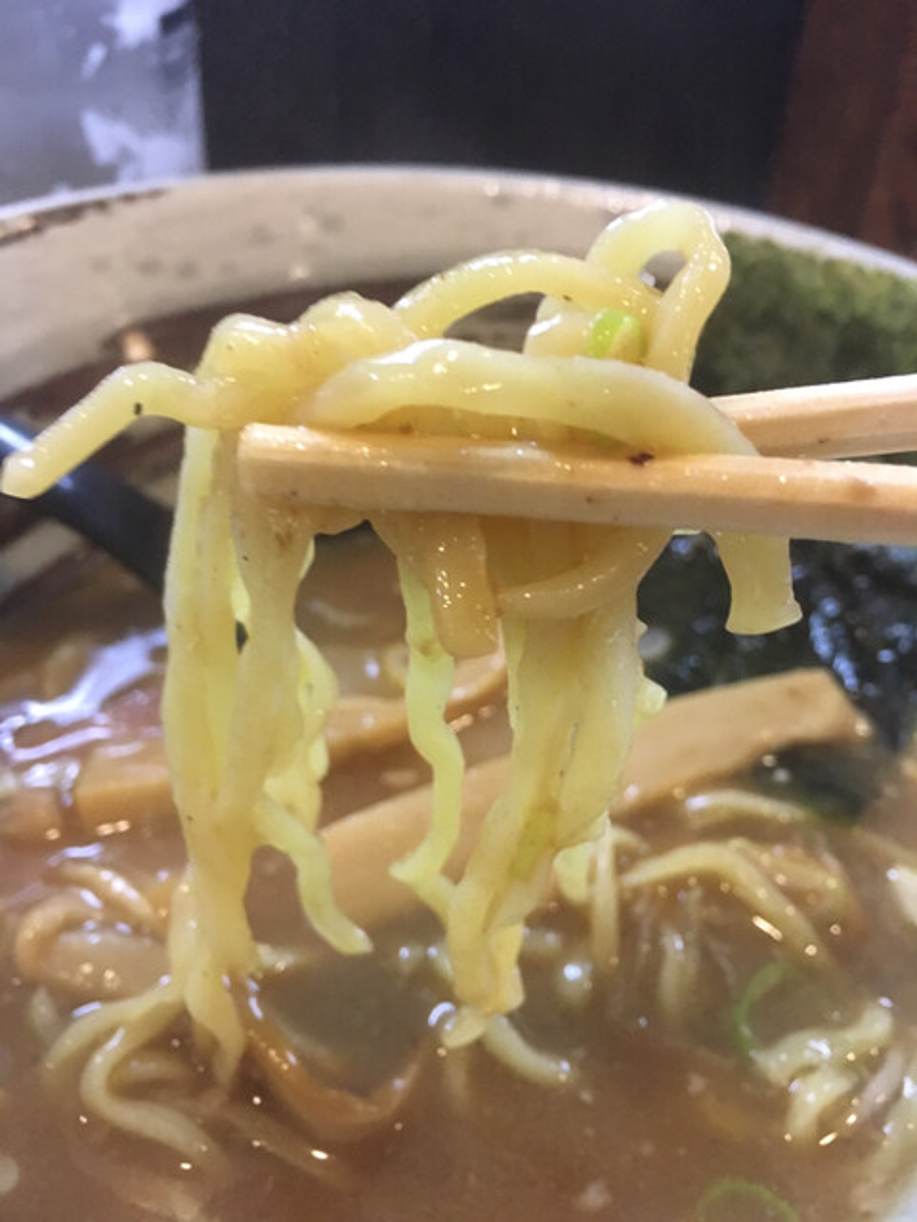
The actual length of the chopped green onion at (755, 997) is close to 1.1 centimetres.
